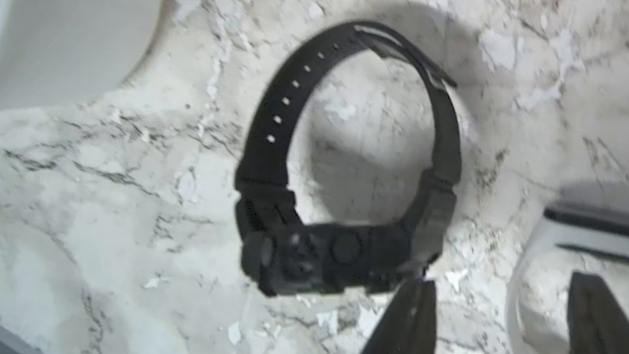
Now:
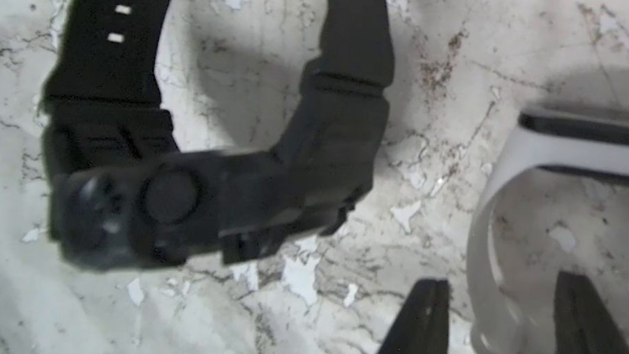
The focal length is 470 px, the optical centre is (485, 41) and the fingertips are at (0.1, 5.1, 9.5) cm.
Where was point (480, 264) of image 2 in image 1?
[510, 319]
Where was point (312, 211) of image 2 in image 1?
[413, 265]
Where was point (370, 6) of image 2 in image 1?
[451, 131]
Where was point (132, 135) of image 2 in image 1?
[279, 208]
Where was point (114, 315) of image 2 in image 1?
[212, 352]
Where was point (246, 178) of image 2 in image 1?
[384, 239]
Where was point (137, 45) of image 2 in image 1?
[281, 144]
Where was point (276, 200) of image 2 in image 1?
[400, 255]
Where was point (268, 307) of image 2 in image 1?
[343, 348]
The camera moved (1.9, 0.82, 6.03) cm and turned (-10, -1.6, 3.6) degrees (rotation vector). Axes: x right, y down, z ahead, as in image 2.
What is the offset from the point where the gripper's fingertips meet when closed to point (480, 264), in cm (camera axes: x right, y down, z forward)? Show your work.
Match in image 1: (510, 319)
Lens distortion: small
Corrected for the turn = (510, 319) rotated by (10, 1.6, -3.6) degrees = (534, 216)
Parallax in x = 534 − 480 = 54 px
Pixels from centre = 534 − 485 = 49 px
Depth = (focal length × move right − pixels from centre × move ahead) ÷ parallax = (470 × 1.9 − 49 × 6.03) ÷ 54 = (893 − 295.47) ÷ 54 = 597.53 ÷ 54 = 11.1 cm
Right of the camera ≈ -0.1 cm
Down from the camera ≈ 4.9 cm
Offset = (right, down, depth) − fingertips = (-0.1, 4.9, 11.1) − (0.1, 5.1, 9.5) = (-0.2, -0.2, 1.6) cm
Between the fingers? maybe
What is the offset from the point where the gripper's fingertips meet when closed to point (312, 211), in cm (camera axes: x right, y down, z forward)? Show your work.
Match in image 1: (413, 265)
Lens distortion: small
Corrected for the turn = (413, 265) rotated by (10, 1.6, -3.6) degrees = (441, 174)
Parallax in x = 441 − 312 = 129 px
Pixels from centre = 441 − 485 = -44 px
Depth = (focal length × move right − pixels from centre × move ahead) ÷ parallax = (470 × 1.9 − (-44) × 6.03) ÷ 129 = (893 − (-265.32)) ÷ 129 = 1158.32 ÷ 129 = 9.0 cm
Right of the camera ≈ -3.3 cm
Down from the camera ≈ 3.0 cm
Offset = (right, down, depth) − fingertips = (-3.3, 3.0, 9.0) − (0.1, 5.1, 9.5) = (-3.4, -2.1, -0.5) cm
Between the fingers? no
